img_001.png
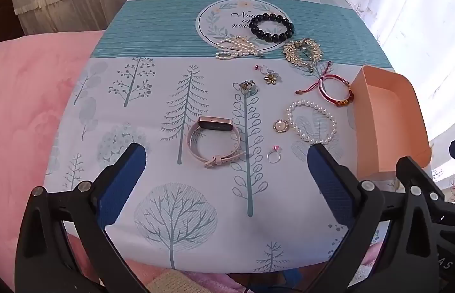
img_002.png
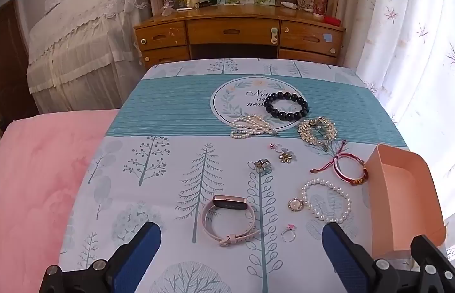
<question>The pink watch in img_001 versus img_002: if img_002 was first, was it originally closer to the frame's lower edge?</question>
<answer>yes</answer>
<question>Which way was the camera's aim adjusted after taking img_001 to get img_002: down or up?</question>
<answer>up</answer>
